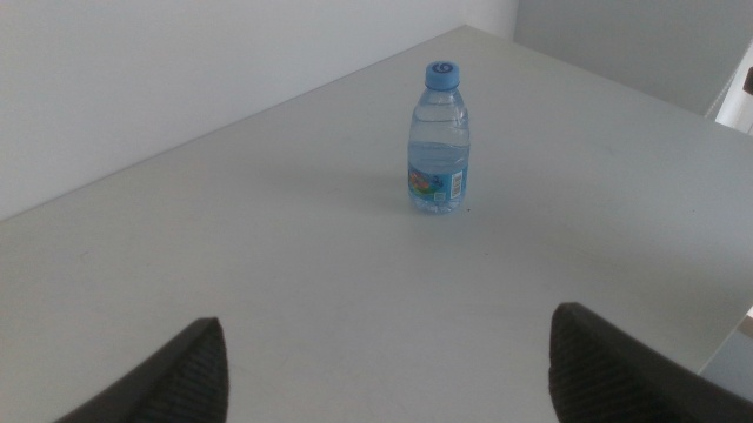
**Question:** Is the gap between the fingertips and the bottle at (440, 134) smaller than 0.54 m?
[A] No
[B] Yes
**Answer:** [B]

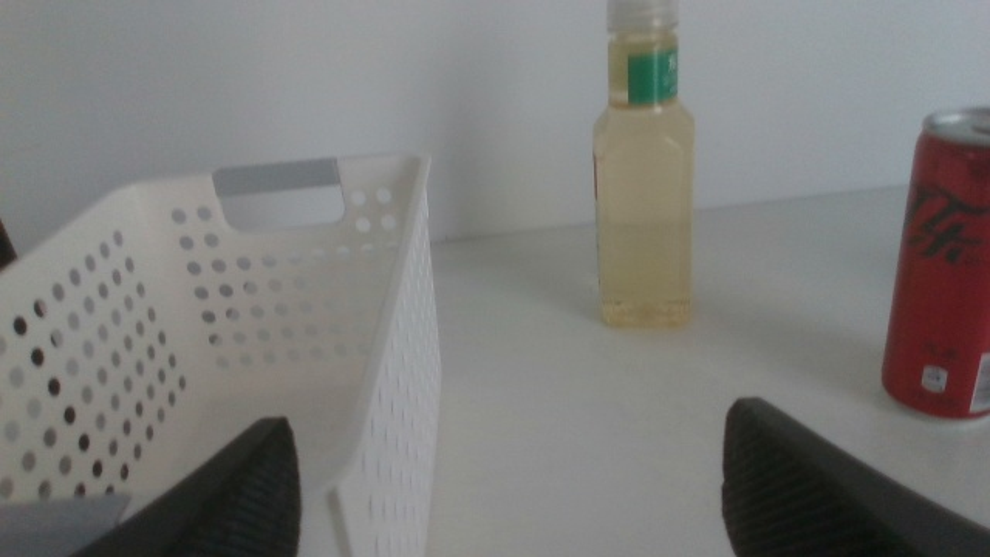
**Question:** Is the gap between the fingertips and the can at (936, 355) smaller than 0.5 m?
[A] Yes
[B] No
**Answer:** [A]

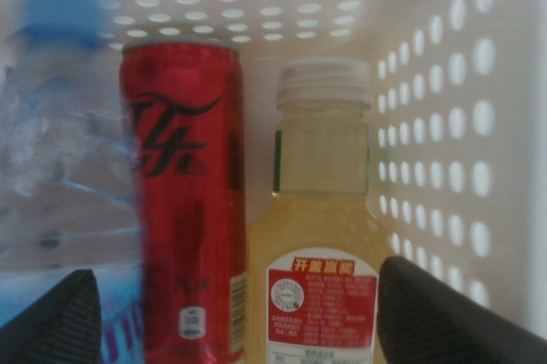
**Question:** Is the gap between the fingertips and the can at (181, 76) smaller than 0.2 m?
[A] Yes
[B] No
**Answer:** [A]

